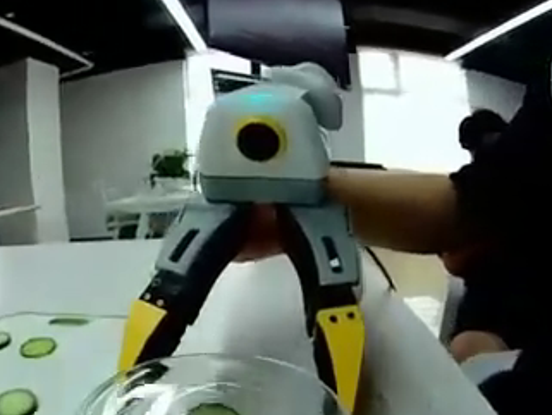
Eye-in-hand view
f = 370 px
(1) Could you check which is nearer to the camera, the surface at (7, 114) or the surface at (222, 14)? Use a full sentence.
Solution: Between the surface at (7, 114) and the surface at (222, 14), the one closer to the camera is the surface at (222, 14).
(2) The surface at (215, 247) is it farther from camera than the surface at (398, 83)? Write 1 for yes and 0 for no.
Solution: 0
(3) Distance of the surface at (222, 14) relative to the surface at (147, 135) (metres)? Use a full sentence.
Solution: The actual distance between the surface at (147, 135) and the surface at (222, 14) is close to 4.25 m.
(4) In this picture, how far from the camera is the surface at (147, 135) (metres)? Tell me briefly.
Solution: The camera depth at the surface at (147, 135) is 4.67 m.
(5) What depth would a depth sensor at the camera report for the surface at (370, 69) (metres)? Use a full sentence.
Solution: The z-distance from the camera to the surface at (370, 69) is 4.79 m.
(6) So is the surface at (458, 62) further from the camera than 2.8 m, would you say? Write 1 for yes and 0 for no.
Solution: 1
(7) Compute the norm of the vector from the surface at (215, 247) to the surface at (398, 83). In metres, please. Use a full sentence.
Solution: Going straight from the surface at (215, 247) to the surface at (398, 83) covers 5.25 m.
(8) Calculate the distance from the surface at (458, 62) to the surface at (370, 69). In metres, please. Use a full sentence.
Solution: In the real scene, the surface at (458, 62) and the surface at (370, 69) are separated by 1.48 m, point to point.
